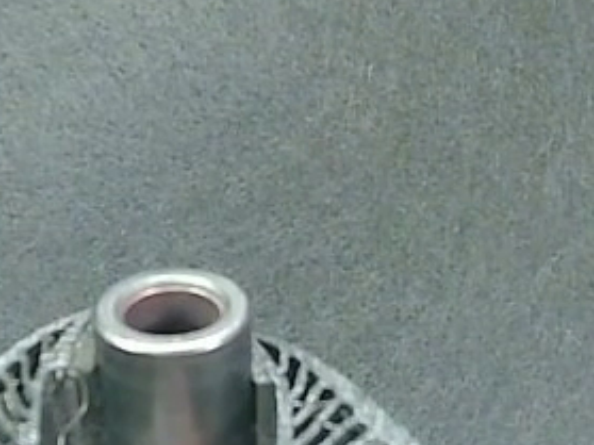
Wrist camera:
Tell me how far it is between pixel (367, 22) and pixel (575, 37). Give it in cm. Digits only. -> 6.2
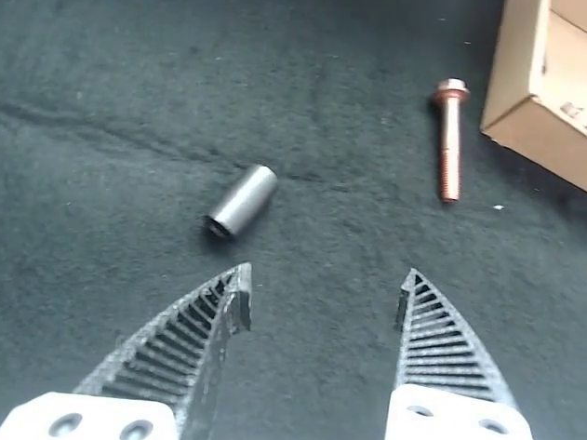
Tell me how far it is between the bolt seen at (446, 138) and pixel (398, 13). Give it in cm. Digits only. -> 9.4
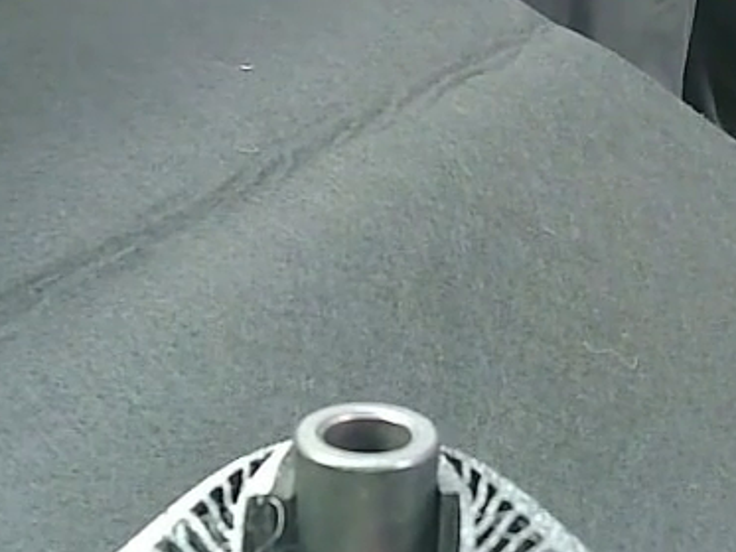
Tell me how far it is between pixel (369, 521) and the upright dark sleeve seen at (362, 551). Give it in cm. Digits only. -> 0.5
